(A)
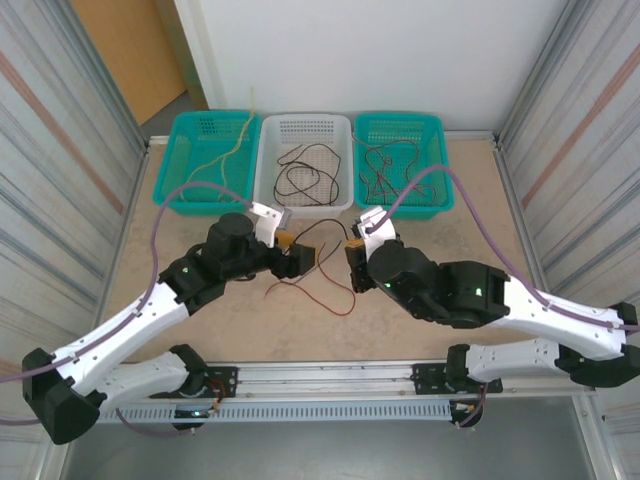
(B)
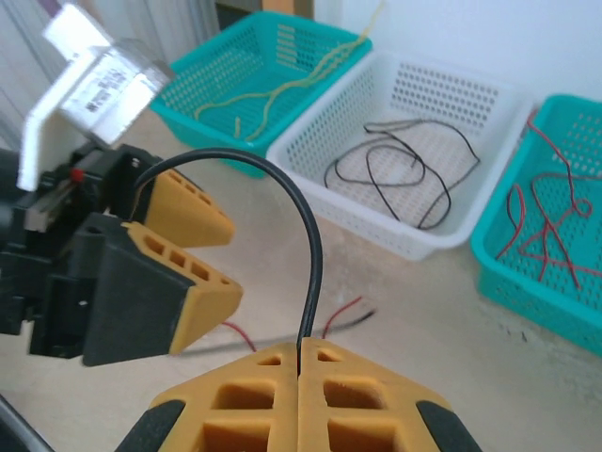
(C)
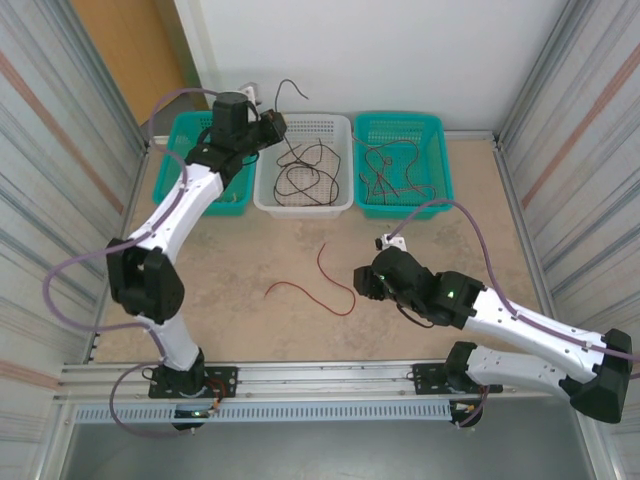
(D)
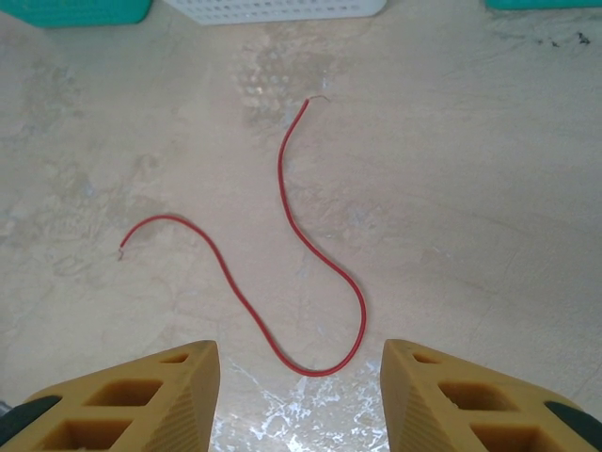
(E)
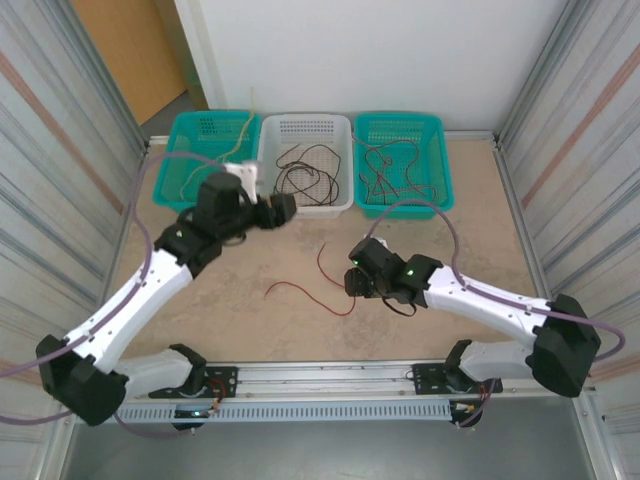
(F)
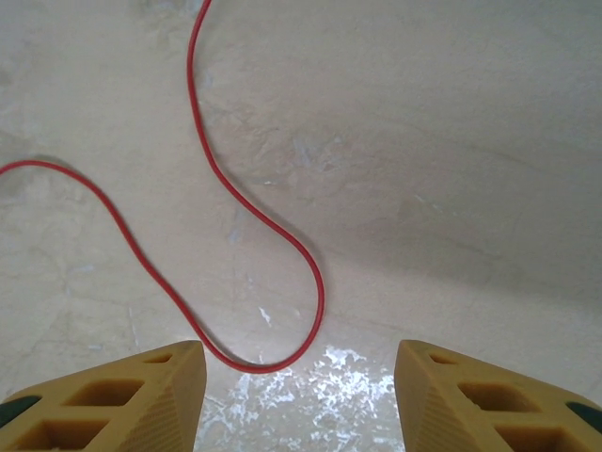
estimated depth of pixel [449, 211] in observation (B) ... 0.531 meters.
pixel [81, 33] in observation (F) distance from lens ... 0.224 meters.
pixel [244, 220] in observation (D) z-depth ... 0.306 meters.
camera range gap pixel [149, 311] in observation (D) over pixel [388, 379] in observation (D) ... 0.227 meters.
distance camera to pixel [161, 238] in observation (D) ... 0.331 meters.
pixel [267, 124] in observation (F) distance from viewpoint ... 0.195 meters.
